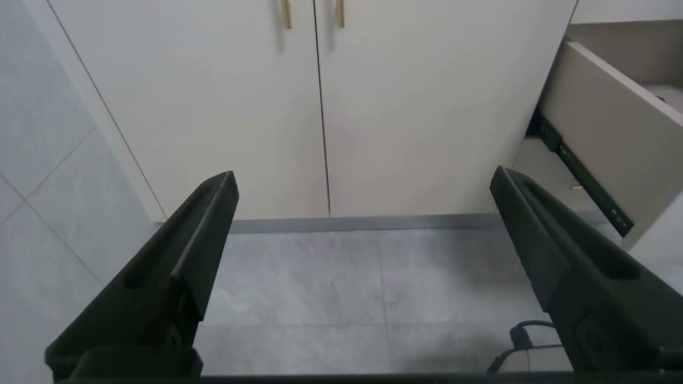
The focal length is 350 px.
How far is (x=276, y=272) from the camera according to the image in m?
0.861

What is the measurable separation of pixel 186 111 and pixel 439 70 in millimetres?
454

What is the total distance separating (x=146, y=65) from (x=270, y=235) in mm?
527

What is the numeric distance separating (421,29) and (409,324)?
22.84 inches

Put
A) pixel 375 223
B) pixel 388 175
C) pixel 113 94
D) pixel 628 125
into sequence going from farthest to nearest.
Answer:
pixel 375 223 > pixel 388 175 > pixel 113 94 > pixel 628 125

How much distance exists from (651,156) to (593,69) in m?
0.163

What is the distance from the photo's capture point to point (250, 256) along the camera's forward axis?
90.1cm

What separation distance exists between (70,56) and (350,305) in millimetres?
701

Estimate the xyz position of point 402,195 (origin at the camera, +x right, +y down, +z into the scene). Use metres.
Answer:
(0.148, -0.002, 0.799)

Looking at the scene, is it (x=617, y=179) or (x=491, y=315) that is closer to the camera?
(x=617, y=179)

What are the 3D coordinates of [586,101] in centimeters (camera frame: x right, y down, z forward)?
(38.3, -14.6, 52.6)

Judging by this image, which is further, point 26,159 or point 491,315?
point 491,315

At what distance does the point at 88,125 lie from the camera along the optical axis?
0.616 metres

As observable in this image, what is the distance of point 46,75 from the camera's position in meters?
0.530

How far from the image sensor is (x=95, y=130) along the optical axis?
2.083ft

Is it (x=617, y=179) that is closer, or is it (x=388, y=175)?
(x=617, y=179)

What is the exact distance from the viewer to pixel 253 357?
700 mm

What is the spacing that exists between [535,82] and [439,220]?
437mm

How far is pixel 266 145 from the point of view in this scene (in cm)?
68.6

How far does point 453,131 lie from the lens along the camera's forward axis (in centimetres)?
67.2

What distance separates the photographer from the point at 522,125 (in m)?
0.665

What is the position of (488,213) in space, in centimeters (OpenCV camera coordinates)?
(39.9, 4.6, 91.6)

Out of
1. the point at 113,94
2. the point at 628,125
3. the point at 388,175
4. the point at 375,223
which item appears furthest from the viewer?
the point at 375,223
